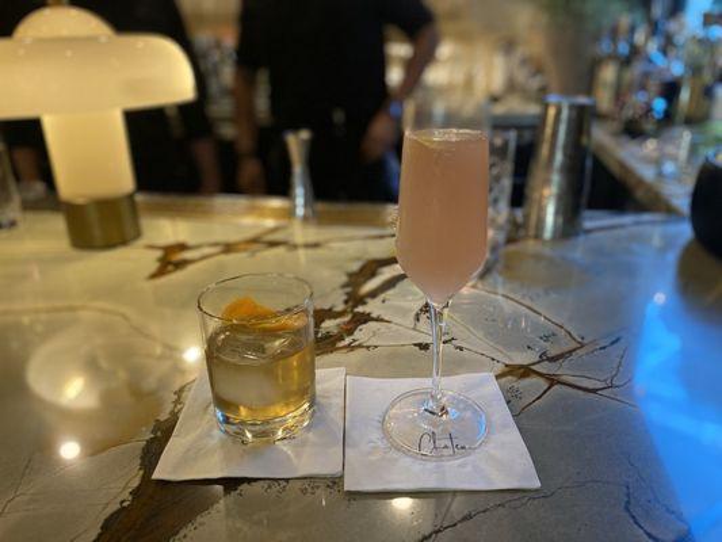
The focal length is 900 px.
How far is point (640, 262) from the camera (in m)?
0.933
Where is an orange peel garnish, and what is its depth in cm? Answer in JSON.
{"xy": [262, 316], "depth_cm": 62.4}
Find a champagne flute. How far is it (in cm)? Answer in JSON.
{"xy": [440, 275], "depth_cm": 63.4}
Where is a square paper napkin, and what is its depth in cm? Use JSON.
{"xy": [423, 473], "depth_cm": 59.6}
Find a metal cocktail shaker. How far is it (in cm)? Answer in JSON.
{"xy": [560, 170], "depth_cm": 99.5}
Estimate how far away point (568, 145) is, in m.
0.989
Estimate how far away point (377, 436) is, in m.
0.632
